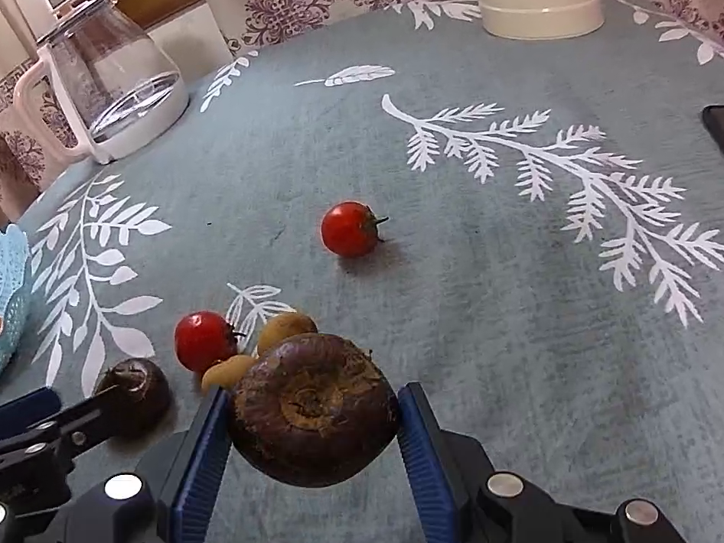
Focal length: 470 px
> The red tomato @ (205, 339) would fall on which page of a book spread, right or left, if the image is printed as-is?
left
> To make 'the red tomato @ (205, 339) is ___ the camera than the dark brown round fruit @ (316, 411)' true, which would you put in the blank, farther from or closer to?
farther from
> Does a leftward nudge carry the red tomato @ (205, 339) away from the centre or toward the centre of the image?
away from the centre
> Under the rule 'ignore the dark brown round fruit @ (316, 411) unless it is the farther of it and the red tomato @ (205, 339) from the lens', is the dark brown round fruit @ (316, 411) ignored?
yes
